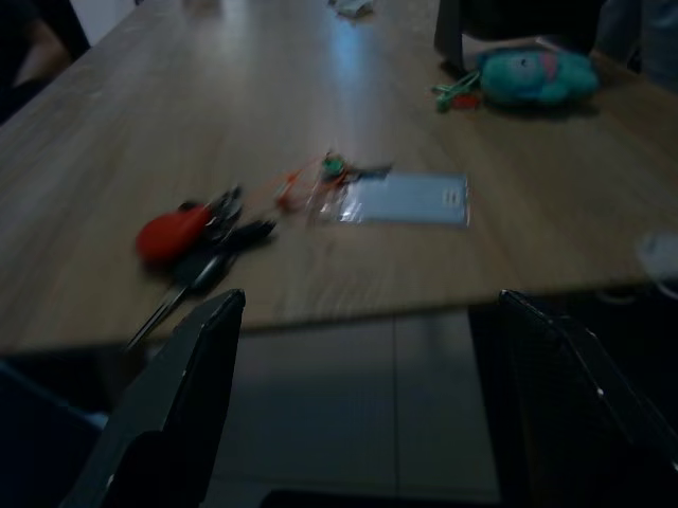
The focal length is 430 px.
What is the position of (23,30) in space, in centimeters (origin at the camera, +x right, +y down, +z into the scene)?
(-63.8, -44.8, 85.9)

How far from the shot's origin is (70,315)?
0.26 meters

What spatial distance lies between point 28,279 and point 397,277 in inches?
9.62

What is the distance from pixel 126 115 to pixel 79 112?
6.0cm

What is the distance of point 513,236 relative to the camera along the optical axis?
0.975 feet

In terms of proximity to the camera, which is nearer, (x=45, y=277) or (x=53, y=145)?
(x=45, y=277)

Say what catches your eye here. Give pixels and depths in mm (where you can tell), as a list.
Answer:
- clear plastic badge [408,197]
- keys [196,238]: 290 mm

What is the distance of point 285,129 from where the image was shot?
0.43 metres

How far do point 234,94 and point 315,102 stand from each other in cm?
10.1

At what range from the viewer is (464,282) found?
0.27 meters

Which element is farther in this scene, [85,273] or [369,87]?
[369,87]

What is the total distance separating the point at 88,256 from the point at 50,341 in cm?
7.0

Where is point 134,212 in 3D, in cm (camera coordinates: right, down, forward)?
(-16.4, -3.3, 33.6)

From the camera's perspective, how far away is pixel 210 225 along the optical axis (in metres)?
0.30

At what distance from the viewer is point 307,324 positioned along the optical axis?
256 millimetres

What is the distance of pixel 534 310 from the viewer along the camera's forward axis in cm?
9.0

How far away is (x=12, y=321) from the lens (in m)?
0.26

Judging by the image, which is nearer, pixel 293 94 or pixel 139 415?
pixel 139 415
